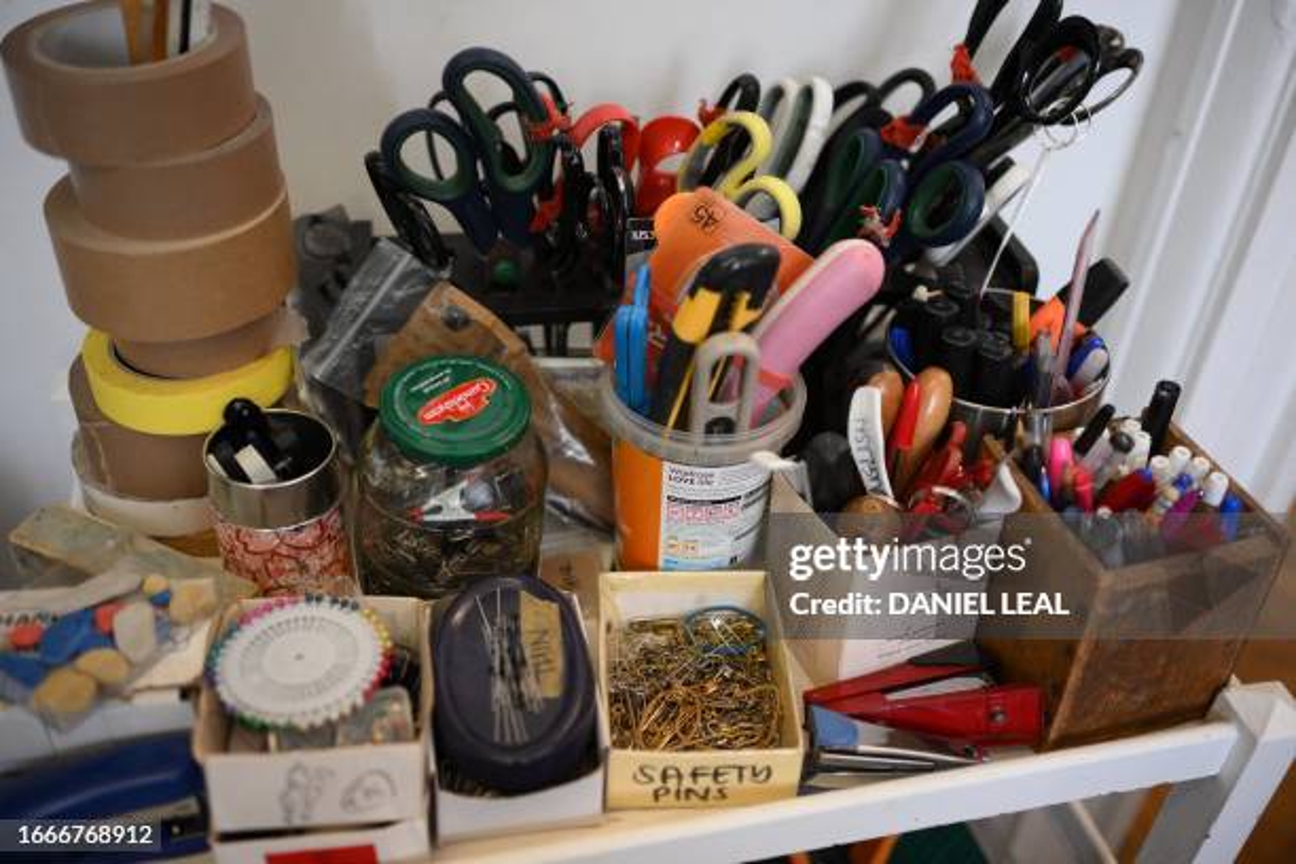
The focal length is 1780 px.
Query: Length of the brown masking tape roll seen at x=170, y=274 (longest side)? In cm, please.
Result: Roughly 11.5 centimetres
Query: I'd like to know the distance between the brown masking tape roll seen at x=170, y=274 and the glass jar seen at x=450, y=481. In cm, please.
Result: Roughly 17.2 centimetres
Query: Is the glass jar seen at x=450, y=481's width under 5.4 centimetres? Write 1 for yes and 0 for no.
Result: 0
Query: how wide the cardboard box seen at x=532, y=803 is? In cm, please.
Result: Roughly 8.8 centimetres
